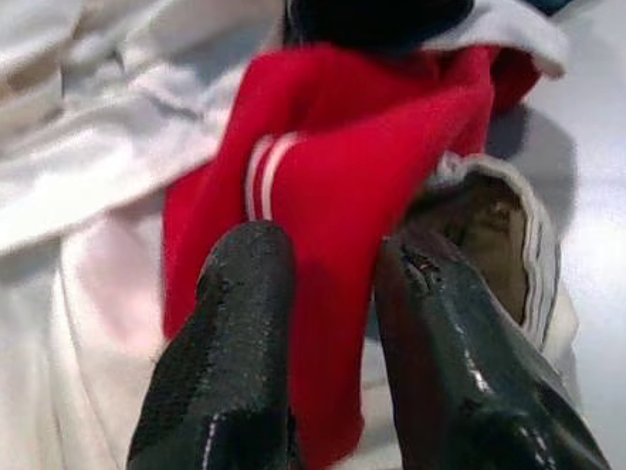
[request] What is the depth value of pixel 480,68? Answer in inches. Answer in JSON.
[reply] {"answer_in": 7.7}
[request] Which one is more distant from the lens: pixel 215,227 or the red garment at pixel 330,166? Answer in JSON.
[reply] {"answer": "pixel 215,227"}
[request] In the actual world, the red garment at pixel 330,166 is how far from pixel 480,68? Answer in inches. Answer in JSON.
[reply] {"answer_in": 3.9}
